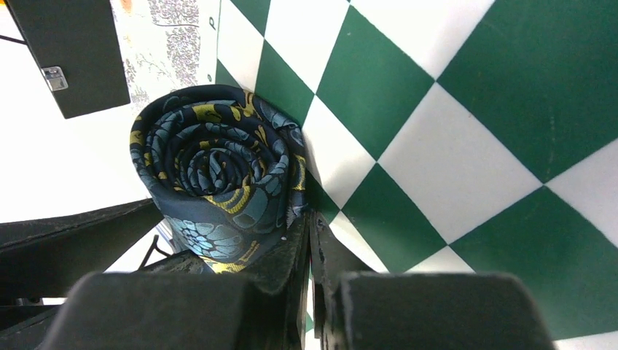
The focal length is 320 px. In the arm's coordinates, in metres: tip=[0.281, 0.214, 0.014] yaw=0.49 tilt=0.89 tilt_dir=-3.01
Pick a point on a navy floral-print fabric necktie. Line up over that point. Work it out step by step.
Navy floral-print fabric necktie: at (217, 146)
Where the gripper would land: (310, 217)
Error right in the image ≈ -0.052 m
Error up in the image ≈ 0.023 m
Image right, in the arm's axes = (cos(yaw), sin(yaw)) = (cos(0.49), sin(0.49)) = (0.882, 0.471)
Image up, in the arm's axes = (-sin(yaw), cos(yaw)) = (-0.471, 0.882)
Move = error right × image right + error up × image up = -0.052 × (0.882, 0.471) + 0.023 × (-0.471, 0.882) = (-0.057, -0.004) m
Target = tip + move = (0.281, 0.214) + (-0.057, -0.004) = (0.224, 0.210) m
Distance to move = √((-0.057)² + (-0.004)²) = 0.057 m
Already lined up (within 0.02 m)? 0.057 ≥ 0.02, so no
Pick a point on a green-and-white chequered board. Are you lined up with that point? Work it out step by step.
Green-and-white chequered board: at (449, 95)
Where the gripper would land: (310, 217)
Error right in the image ≈ 0.048 m
Error up in the image ≈ 0.069 m
Image right, in the arm's axes = (cos(yaw), sin(yaw)) = (cos(0.49), sin(0.49)) = (0.882, 0.471)
Image up, in the arm's axes = (-sin(yaw), cos(yaw)) = (-0.471, 0.882)
Move = error right × image right + error up × image up = 0.048 × (0.882, 0.471) + 0.069 × (-0.471, 0.882) = (0.010, 0.083) m
Target = tip + move = (0.281, 0.214) + (0.010, 0.083) = (0.291, 0.297) m
Distance to move = √(0.010² + 0.083²) = 0.084 m
Lined up (within 0.02 m)? 0.084 ≥ 0.02, so no
